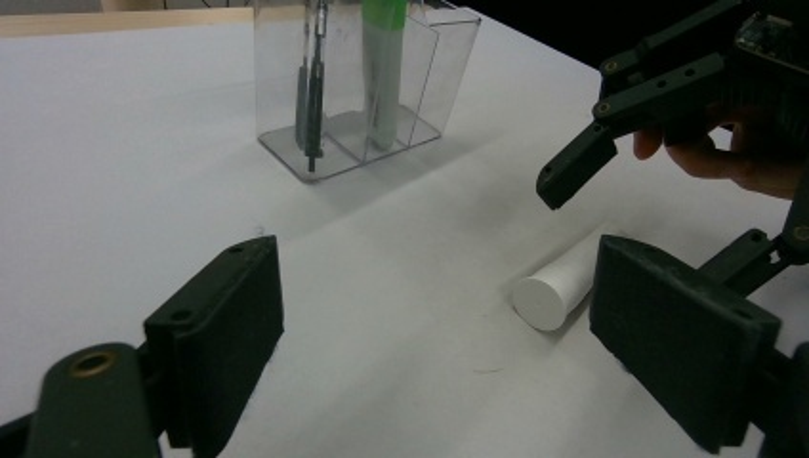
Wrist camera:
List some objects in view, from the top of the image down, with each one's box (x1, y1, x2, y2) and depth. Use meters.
- clear plastic pen holder: [254, 0, 481, 181]; 0.214 m
- green marker: [363, 0, 408, 151]; 0.201 m
- black pen: [305, 0, 328, 172]; 0.231 m
- white cylinder: [511, 223, 622, 330]; 0.190 m

